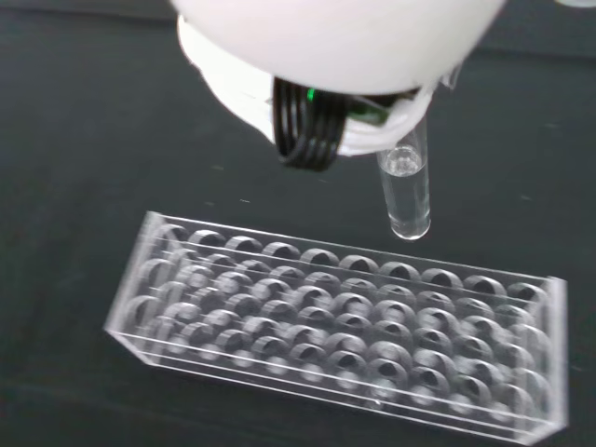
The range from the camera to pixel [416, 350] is 0.377 m.
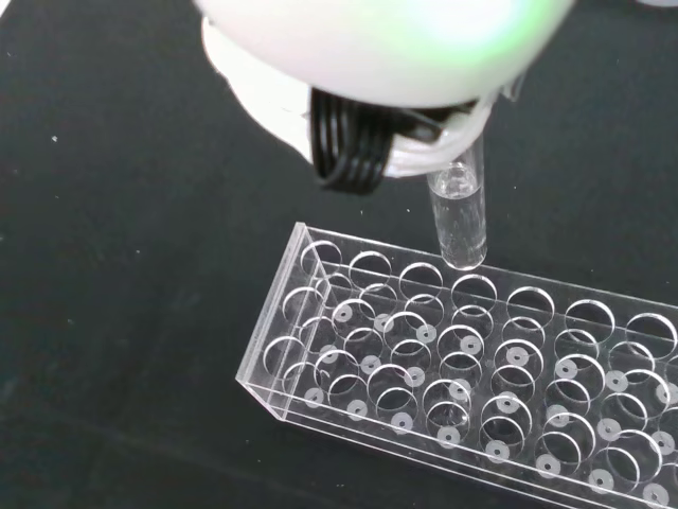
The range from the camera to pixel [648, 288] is 0.340 m.
